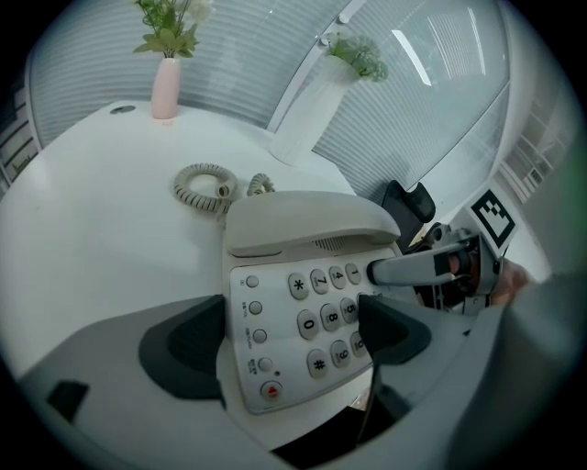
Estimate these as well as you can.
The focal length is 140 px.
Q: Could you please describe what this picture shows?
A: A wide-angle view from a gripper shows a pale corded telephone on a white table, with two vases of plants behind it and another gripper reaching in from the right.
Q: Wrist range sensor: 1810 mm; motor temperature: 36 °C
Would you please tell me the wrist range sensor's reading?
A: 1810 mm
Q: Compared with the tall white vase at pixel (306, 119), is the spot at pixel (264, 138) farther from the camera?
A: yes
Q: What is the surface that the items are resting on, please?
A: A white table
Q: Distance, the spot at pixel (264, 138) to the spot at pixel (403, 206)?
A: 96.4 cm
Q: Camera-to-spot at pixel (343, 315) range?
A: 9.5 cm
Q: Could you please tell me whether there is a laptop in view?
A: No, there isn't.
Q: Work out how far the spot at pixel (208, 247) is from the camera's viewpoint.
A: 11.9 cm
